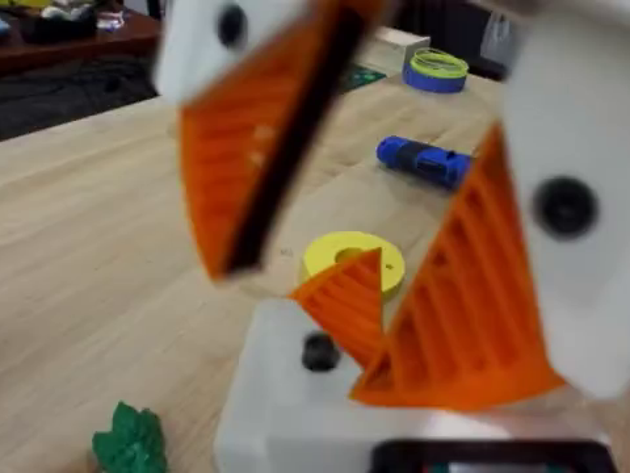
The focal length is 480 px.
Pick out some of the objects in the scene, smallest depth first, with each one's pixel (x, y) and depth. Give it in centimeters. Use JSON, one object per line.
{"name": "green crumpled object", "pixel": [134, 443], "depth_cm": 25.9}
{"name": "yellow tape roll", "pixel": [323, 252], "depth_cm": 42.7}
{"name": "blue cylinder", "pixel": [448, 168], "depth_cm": 56.0}
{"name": "blue tape roll", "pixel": [412, 78], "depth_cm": 87.7}
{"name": "yellow ring", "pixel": [431, 62], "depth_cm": 91.0}

